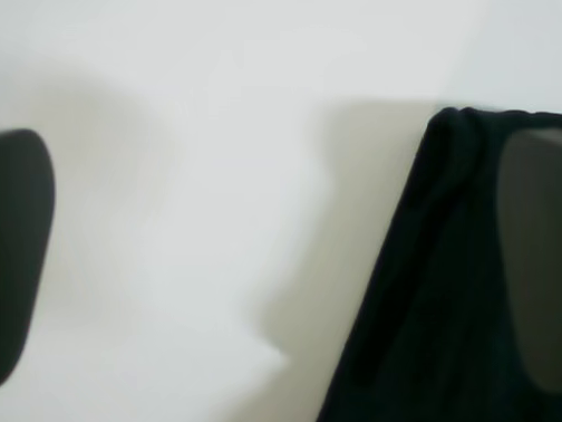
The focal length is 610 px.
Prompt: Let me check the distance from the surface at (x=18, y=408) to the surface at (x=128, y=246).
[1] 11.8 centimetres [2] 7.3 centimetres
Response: 2

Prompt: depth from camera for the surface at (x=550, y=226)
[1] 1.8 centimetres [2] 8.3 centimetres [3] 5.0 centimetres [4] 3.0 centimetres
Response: 2

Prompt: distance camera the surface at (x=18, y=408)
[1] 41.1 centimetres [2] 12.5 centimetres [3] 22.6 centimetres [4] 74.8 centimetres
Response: 3

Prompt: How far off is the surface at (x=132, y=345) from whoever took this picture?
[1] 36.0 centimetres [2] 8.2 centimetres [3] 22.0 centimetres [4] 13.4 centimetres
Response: 3

